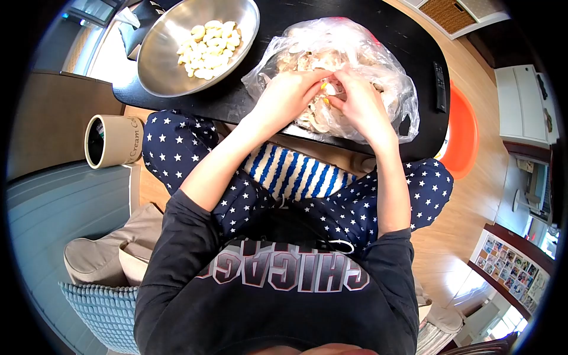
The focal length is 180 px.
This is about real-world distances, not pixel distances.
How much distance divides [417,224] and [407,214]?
0.311 ft

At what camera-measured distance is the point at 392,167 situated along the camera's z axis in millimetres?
226

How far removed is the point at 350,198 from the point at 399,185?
0.713 feet

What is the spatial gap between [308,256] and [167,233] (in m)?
0.215

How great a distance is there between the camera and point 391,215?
10.52 inches

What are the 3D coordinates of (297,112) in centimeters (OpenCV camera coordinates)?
(1.6, -10.0, 24.1)

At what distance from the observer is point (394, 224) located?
0.275 metres

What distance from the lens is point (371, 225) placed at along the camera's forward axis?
372mm

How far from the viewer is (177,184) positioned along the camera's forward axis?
297 millimetres

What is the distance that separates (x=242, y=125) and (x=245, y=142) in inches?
1.16

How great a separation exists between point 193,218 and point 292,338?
0.227m

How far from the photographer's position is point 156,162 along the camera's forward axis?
268mm

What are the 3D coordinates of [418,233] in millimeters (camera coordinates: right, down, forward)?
(776, 285, 829)

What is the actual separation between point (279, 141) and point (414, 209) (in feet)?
1.871

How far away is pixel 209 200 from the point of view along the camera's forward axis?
27.5 cm

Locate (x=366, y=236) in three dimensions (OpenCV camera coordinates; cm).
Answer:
(18.2, 11.9, 37.3)

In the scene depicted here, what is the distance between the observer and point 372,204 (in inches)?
14.19

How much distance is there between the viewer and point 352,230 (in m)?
0.392
